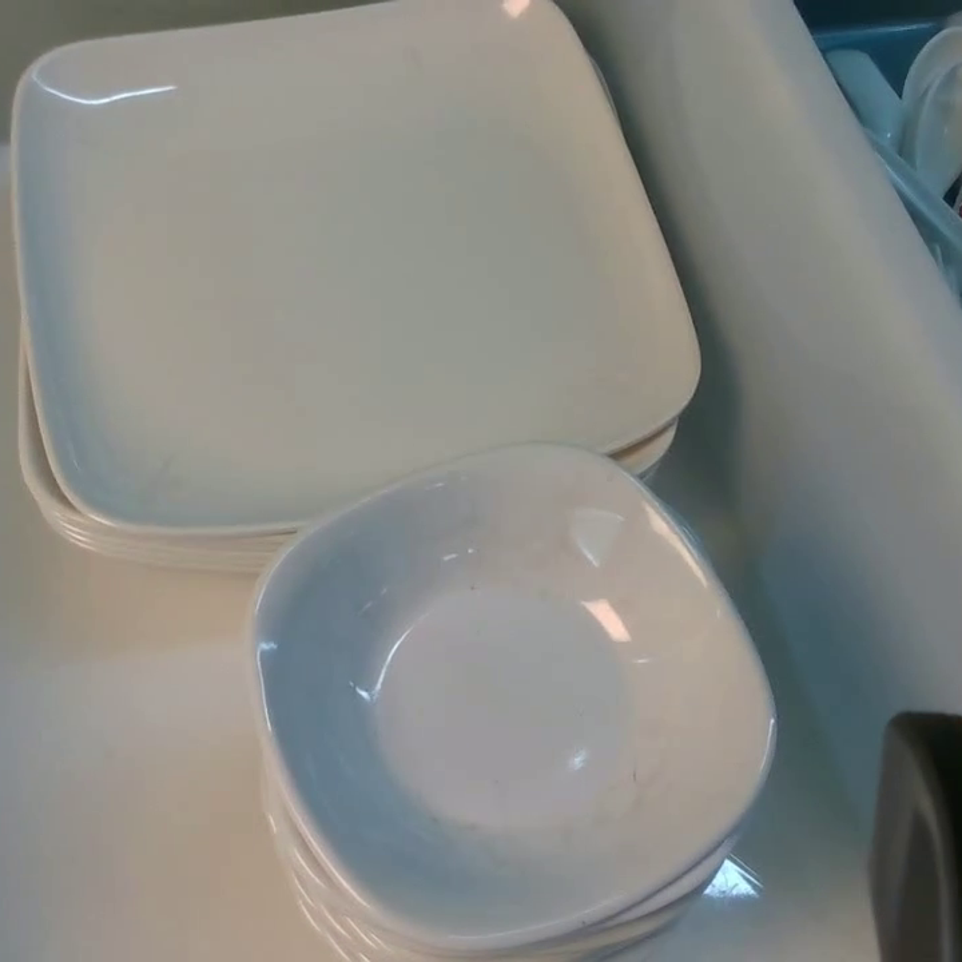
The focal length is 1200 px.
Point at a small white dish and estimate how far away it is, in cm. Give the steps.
Position in the image: (517, 716)
Endpoints: (291, 809), (722, 587)
Size in pixels = sqrt((722 - 291)^2 + (809 - 587)^2) = 485 px
Actual size: about 12.7 cm
Distance = focal length * actual size / size in pixels = 1200 * 12.7 / 485 = 31.4 cm
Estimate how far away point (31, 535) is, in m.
0.453
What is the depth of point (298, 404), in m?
0.429
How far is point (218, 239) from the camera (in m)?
0.461
